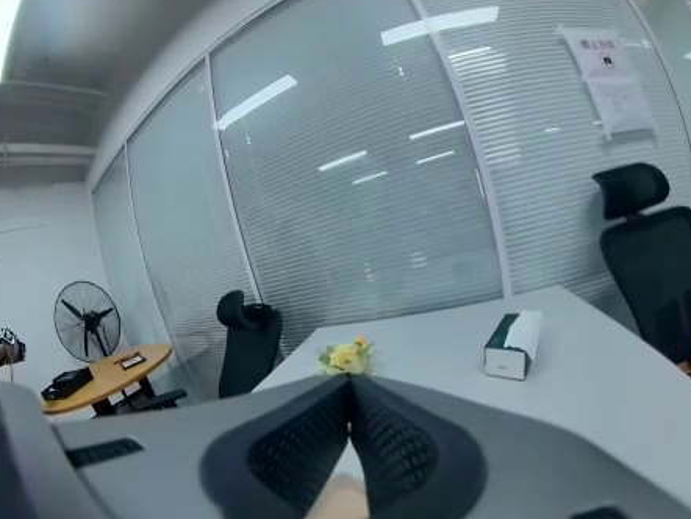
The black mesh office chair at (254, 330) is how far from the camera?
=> Close to 95.8 cm.
